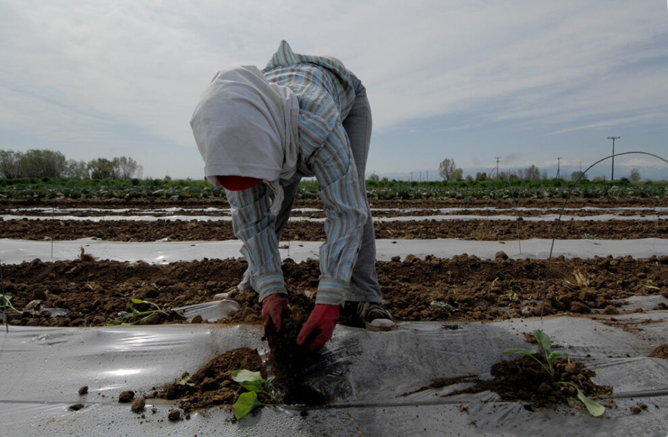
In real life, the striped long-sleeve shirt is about 79 centimetres long.
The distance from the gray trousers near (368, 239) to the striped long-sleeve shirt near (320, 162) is 49 centimetres.
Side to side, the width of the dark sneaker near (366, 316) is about 10 centimetres.
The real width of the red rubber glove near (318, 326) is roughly 9 centimetres.
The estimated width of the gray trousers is 35 centimetres.
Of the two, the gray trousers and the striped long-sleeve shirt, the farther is the gray trousers.
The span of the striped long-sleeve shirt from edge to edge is 42 centimetres.
